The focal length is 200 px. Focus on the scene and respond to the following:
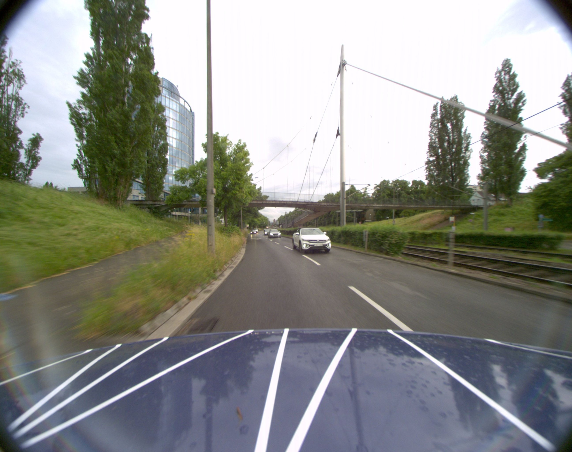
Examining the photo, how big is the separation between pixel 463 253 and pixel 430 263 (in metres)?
2.57

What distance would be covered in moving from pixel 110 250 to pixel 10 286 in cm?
400

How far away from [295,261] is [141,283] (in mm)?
6395

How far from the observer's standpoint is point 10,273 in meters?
4.56

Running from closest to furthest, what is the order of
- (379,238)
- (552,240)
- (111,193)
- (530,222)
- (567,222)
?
(379,238), (552,240), (111,193), (567,222), (530,222)

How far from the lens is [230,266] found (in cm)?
782

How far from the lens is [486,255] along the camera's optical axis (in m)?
9.91

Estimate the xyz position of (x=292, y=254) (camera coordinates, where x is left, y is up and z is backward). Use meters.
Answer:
(-0.31, -1.64, -12.61)

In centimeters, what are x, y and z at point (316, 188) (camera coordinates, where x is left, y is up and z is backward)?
(-817, 1112, -5598)

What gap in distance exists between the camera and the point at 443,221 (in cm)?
4450

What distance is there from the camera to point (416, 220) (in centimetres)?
5398

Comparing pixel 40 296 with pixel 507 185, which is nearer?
pixel 40 296

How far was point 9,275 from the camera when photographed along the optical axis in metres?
4.43

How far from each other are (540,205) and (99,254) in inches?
1721

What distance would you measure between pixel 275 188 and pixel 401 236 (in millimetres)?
27231

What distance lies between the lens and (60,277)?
561 cm

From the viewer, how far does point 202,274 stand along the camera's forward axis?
16.6ft

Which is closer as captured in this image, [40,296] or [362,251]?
[40,296]

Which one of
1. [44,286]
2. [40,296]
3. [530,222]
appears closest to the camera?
[40,296]

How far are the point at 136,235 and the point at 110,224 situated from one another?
2972 millimetres

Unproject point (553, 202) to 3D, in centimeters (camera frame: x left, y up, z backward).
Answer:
(-3248, 313, -2452)

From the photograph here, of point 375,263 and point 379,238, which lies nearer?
point 375,263

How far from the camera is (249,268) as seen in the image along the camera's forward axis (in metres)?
8.29
